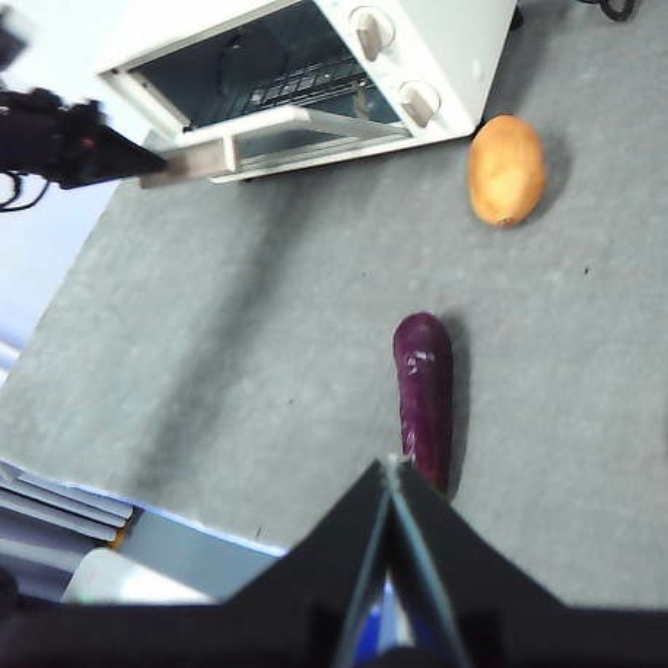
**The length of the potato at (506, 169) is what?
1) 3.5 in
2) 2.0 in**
1) 3.5 in

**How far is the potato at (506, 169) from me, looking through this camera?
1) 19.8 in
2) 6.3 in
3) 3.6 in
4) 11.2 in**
1) 19.8 in

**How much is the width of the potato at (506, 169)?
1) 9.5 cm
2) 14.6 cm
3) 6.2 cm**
3) 6.2 cm

